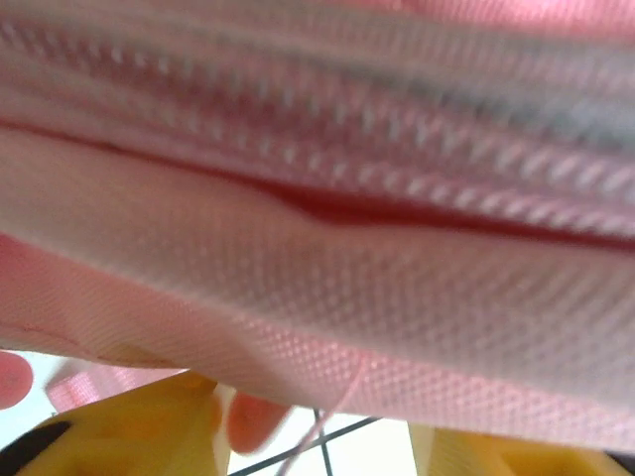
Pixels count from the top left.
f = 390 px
### What's the distance to point (131,420) from the camera position?
Measured from the camera, point (131,420) is 70mm away.

### What's the distance to point (74,383) from the camera position?
Measured from the camera, point (74,383) is 187mm away.

### What's the distance to point (115,431) from the camera position?
Measured from the camera, point (115,431) is 66mm away.

### What's the distance to point (294,433) from the camera position?
Measured from the camera, point (294,433) is 230mm away.

### What's the distance to point (92,437) from the camera position?
Measured from the camera, point (92,437) is 61mm away.

### What's the distance to point (468,447) from the camera position?
Measured from the camera, point (468,447) is 62mm away.

### I'd like to know the distance between point (74,383) and point (181,441).
The direct distance between point (74,383) and point (181,441) works out to 162mm.

### Between point (468,447) and point (115,431), how far is it?
The vector from point (115,431) to point (468,447) has a length of 59mm.

